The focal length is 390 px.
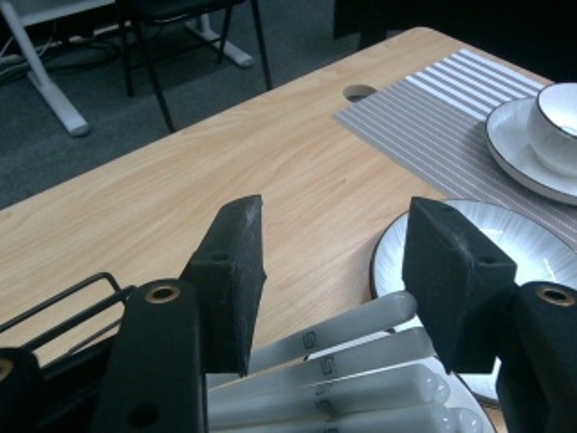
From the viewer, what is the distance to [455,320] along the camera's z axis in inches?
3.08

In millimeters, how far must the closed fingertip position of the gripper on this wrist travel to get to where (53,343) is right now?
294

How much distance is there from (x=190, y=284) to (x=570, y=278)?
352 millimetres

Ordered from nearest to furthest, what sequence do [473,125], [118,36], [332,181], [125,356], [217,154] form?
1. [125,356]
2. [332,181]
3. [217,154]
4. [473,125]
5. [118,36]

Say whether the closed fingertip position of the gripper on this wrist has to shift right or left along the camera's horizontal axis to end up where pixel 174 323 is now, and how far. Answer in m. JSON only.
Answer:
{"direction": "left", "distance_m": 0.031}

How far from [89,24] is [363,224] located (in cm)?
200.5

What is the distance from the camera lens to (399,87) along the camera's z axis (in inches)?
21.70

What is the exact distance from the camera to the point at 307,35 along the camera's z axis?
6.410ft

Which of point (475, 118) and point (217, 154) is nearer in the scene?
point (217, 154)

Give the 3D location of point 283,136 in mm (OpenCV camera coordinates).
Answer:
(-5, -98, 481)

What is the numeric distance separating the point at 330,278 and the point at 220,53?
1602 millimetres

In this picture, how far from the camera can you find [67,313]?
1.074ft

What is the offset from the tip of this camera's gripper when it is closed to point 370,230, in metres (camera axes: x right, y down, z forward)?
(0.068, 0.006, 0.271)

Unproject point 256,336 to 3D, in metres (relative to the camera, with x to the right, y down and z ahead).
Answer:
(-0.025, 0.096, 0.314)

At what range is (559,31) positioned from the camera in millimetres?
1257

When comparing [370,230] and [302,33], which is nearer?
[370,230]

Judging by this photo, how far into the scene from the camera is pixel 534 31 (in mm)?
1318

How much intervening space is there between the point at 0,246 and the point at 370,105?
1.460ft

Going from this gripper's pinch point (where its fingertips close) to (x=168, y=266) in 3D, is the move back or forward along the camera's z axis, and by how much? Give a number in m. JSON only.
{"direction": "forward", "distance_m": 0.245}

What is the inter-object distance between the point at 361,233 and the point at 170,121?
1120 mm

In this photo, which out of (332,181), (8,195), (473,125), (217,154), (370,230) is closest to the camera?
(370,230)

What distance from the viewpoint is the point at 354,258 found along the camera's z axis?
1.189ft

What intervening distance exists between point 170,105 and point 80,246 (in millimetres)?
1300

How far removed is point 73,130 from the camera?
4.661 feet

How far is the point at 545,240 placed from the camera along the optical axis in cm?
33.4

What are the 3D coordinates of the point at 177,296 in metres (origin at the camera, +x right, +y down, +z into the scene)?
(-0.020, 0.014, 0.071)
